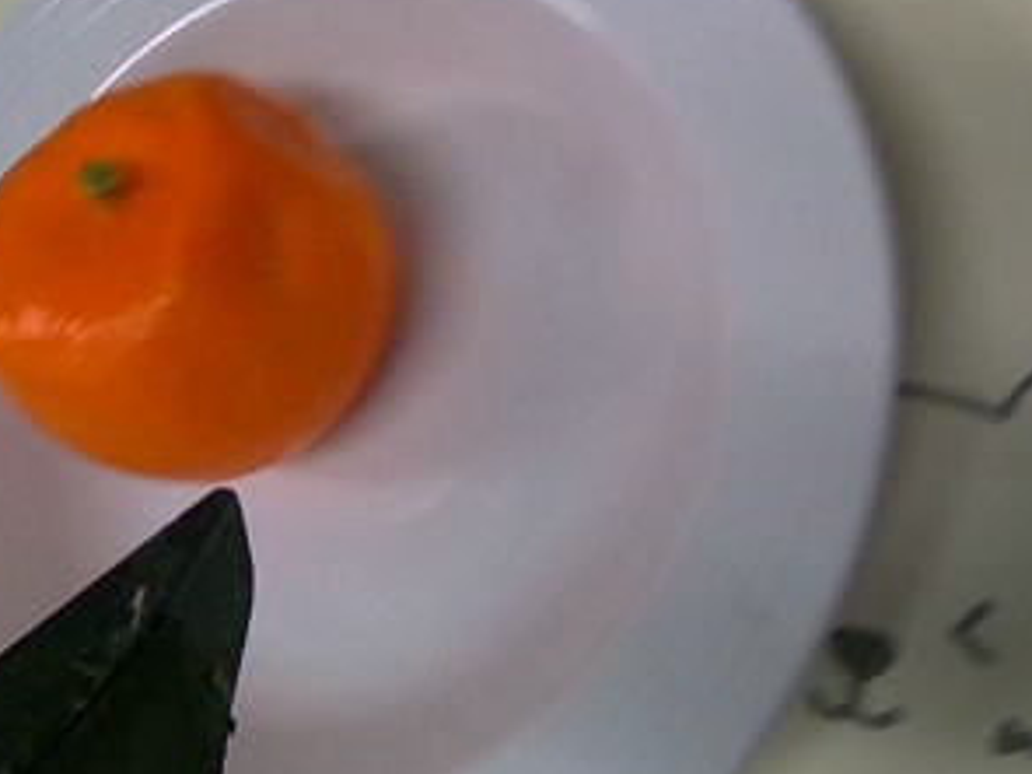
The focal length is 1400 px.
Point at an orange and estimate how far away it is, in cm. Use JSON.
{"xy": [180, 260], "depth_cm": 23.4}
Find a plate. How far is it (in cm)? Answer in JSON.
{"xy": [554, 569], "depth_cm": 26.0}
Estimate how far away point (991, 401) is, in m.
0.248
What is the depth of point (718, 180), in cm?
25.8
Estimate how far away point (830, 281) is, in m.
0.238
